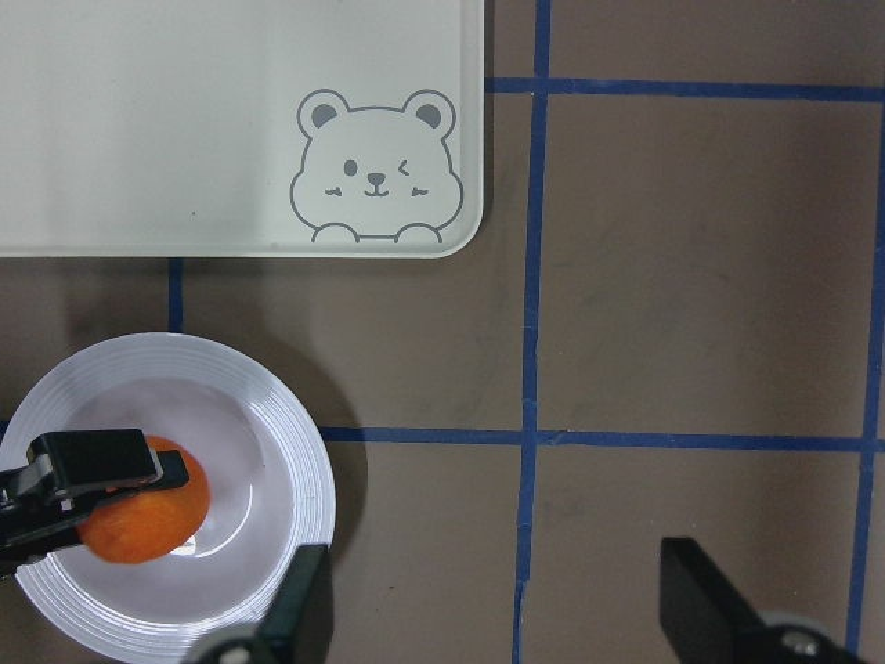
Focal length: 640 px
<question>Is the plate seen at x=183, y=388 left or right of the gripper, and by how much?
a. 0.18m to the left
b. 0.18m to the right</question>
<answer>a</answer>
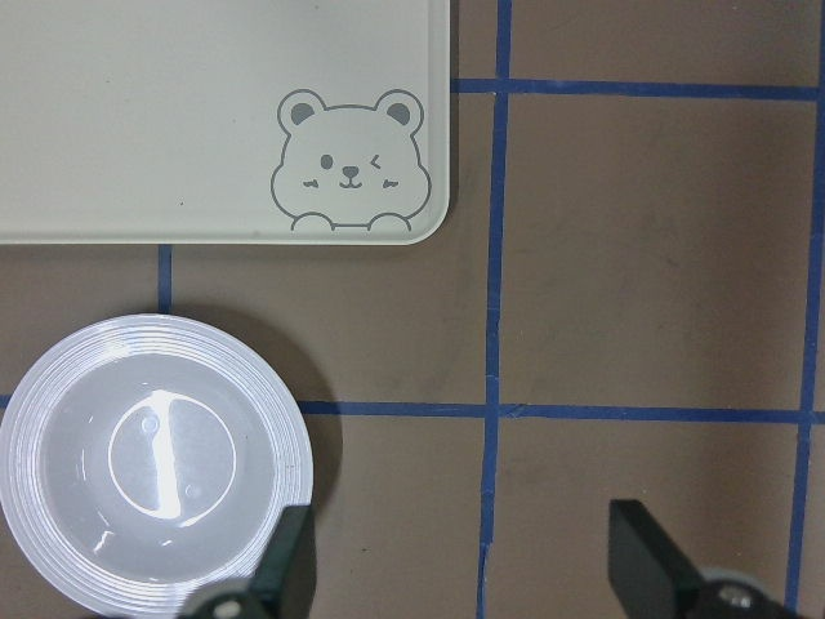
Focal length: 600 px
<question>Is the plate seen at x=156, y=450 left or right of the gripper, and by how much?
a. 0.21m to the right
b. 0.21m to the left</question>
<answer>b</answer>
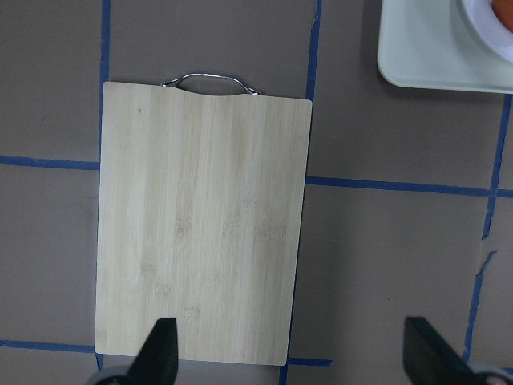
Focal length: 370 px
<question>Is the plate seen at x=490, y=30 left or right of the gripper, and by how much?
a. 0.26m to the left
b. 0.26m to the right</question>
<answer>b</answer>
